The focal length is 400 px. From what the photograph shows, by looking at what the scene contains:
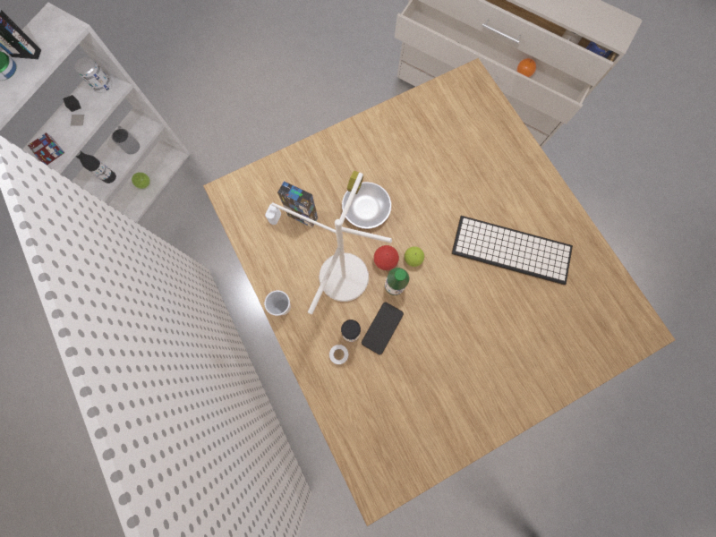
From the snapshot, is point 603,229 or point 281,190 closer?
point 281,190

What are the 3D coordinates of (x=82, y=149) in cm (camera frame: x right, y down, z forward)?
(-145.3, -62.6, 209.6)

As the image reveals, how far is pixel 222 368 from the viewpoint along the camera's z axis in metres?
1.412

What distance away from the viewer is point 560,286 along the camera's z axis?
122.1 cm

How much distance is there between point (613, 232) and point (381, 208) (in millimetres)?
1446

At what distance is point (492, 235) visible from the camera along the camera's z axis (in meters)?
1.238

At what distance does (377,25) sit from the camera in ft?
7.538

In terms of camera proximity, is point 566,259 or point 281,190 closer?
point 281,190

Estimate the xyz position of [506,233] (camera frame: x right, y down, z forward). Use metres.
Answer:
(0.463, -0.111, 1.241)

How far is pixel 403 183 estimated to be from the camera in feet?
4.243

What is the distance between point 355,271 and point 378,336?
20.5 cm

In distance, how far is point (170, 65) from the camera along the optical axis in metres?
2.220

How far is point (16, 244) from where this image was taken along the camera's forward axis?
197.5cm

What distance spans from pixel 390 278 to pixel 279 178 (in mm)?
510

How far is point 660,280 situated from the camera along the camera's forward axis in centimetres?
197.2

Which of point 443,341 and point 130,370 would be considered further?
point 443,341

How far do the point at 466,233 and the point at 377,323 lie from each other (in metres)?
0.398
